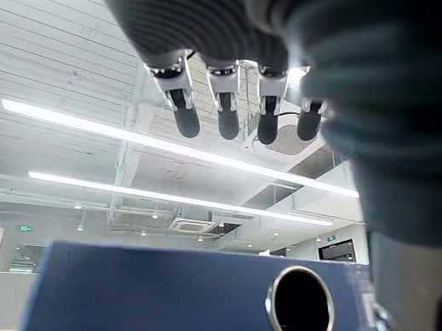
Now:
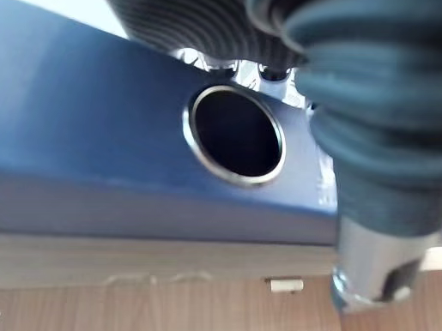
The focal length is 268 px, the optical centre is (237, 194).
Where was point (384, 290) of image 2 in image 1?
on the gripper
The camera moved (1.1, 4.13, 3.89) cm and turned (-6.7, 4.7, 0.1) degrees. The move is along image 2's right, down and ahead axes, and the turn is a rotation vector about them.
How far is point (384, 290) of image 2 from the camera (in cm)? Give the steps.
Match in image 1: it moves with the camera, so can't triangulate
Depth by eye ≈ 8.7 cm
